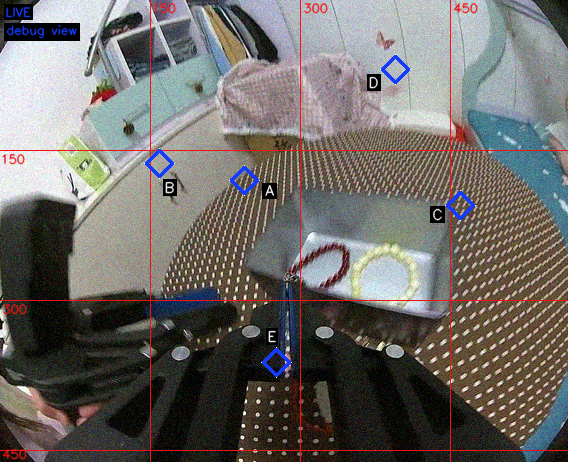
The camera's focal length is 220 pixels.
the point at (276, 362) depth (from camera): 66 millimeters
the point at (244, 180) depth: 405 millimeters
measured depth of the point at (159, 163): 795 millimeters
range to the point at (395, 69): 1030 millimeters
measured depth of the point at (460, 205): 217 millimeters
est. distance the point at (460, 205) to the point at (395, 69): 1370 millimeters
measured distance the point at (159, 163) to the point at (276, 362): 942 millimeters
